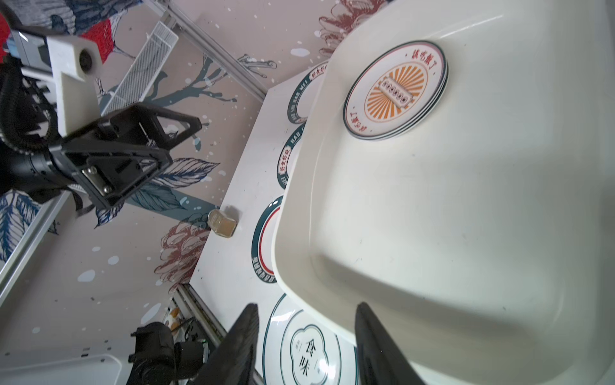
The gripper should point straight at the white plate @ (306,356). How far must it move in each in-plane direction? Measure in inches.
Left by 0.0 inches / down by 10.4 inches.

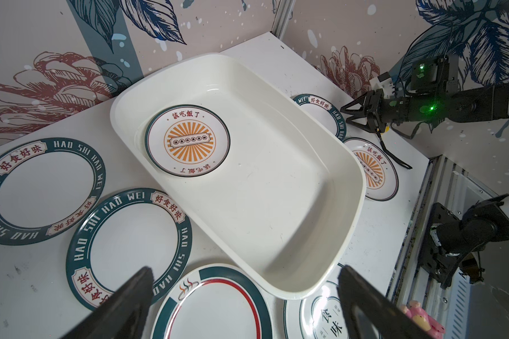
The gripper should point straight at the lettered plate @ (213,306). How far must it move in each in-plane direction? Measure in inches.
Left by 2.0 inches / down by 9.4 inches.

